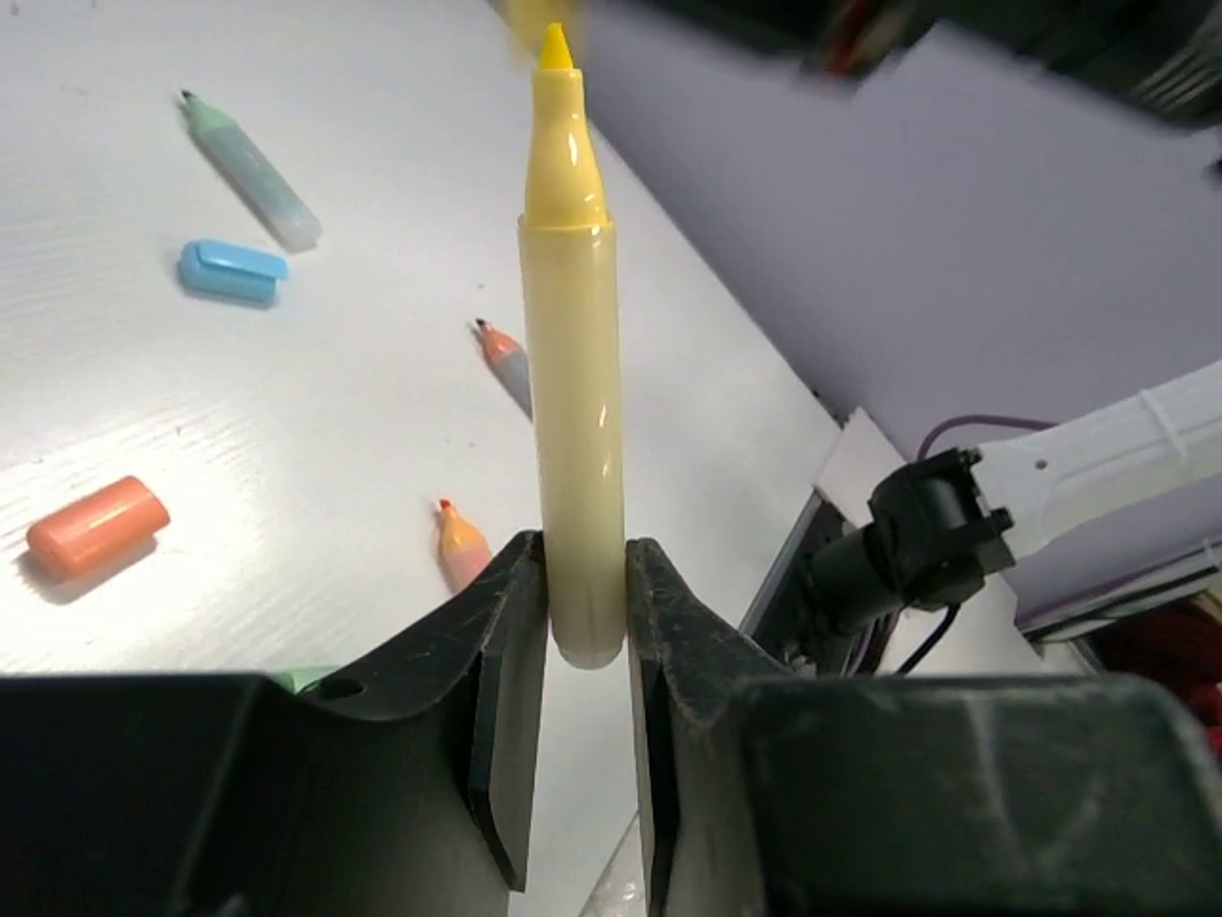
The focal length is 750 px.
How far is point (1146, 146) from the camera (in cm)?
59.4
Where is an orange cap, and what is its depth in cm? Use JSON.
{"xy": [98, 526], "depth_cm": 26.1}
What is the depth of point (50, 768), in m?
0.033
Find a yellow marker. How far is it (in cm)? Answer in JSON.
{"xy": [573, 363], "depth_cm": 11.2}
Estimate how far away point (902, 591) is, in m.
0.491
